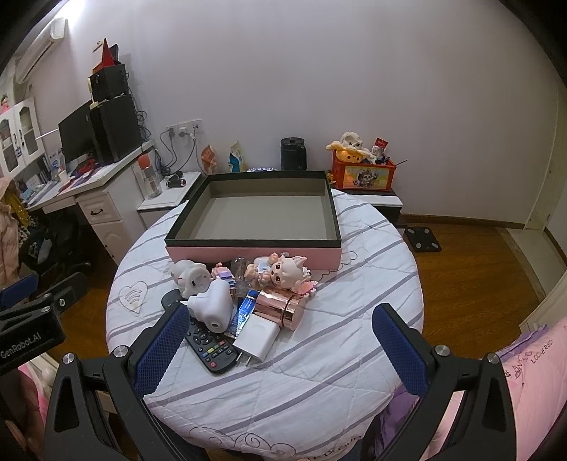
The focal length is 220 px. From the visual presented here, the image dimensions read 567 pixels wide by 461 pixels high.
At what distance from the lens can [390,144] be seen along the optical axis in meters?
1.114

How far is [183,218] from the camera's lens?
1.249ft

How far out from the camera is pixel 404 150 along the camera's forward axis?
112.4 centimetres

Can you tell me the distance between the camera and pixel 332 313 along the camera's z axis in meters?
0.275

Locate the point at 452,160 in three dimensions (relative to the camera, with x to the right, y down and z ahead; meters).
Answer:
(1.219, -0.582, 1.100)

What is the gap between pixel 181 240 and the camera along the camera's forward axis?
1.041 ft

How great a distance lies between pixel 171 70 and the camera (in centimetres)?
83.9

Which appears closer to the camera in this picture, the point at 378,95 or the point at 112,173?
the point at 112,173

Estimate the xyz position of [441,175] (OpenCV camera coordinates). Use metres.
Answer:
(1.156, -0.481, 1.197)

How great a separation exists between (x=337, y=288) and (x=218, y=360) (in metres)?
0.190

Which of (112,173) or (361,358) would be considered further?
(112,173)

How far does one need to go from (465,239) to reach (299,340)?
185.3cm

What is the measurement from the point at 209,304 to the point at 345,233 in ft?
0.873

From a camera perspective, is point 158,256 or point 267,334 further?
point 158,256

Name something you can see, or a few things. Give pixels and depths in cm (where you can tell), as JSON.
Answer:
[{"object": "tin", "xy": [284, 309], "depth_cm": 24.7}, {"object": "floor", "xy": [478, 266]}, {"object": "remote", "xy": [209, 349], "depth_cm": 23.5}, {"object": "empty pink box", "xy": [253, 253], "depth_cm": 31.8}]

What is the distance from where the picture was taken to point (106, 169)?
0.834 meters

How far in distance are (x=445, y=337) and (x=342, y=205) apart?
995 millimetres

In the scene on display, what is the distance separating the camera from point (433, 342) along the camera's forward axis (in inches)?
31.93
